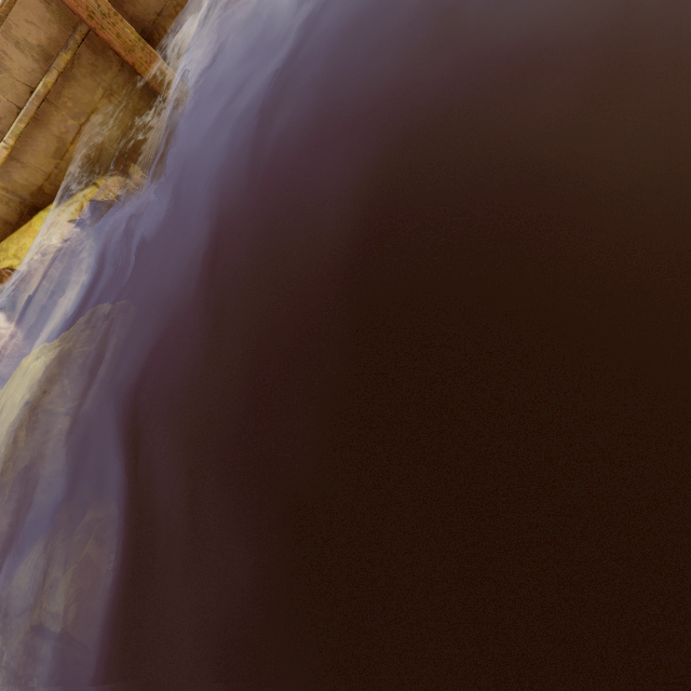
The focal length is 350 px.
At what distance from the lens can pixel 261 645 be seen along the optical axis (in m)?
2.06

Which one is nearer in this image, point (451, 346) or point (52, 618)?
point (451, 346)

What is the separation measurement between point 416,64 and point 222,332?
315 cm

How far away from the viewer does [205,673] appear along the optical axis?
2.20 m

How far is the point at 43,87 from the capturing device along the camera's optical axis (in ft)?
16.4

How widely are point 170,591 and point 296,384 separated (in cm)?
182

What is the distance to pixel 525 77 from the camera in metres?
2.49

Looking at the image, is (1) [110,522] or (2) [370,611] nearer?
(2) [370,611]

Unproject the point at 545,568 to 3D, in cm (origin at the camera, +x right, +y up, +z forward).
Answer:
(86, -96, 148)

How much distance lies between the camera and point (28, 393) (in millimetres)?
4023

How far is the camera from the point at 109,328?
164 inches

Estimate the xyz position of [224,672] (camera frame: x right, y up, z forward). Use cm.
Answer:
(-75, -201, 213)

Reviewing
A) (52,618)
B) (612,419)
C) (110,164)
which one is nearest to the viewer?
(612,419)

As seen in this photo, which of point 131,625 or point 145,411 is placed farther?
point 145,411

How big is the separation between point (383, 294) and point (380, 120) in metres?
1.90

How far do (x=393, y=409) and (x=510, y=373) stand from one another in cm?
70

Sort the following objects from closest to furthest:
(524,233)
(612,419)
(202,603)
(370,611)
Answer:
(612,419)
(370,611)
(524,233)
(202,603)

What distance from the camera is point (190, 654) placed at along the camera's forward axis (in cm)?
230

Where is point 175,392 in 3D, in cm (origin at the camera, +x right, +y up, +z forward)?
(-173, -48, 351)

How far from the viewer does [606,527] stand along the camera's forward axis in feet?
4.68

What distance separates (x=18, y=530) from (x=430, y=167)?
17.6 ft

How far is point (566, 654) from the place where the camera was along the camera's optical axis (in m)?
1.36

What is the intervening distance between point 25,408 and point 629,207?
5804 millimetres
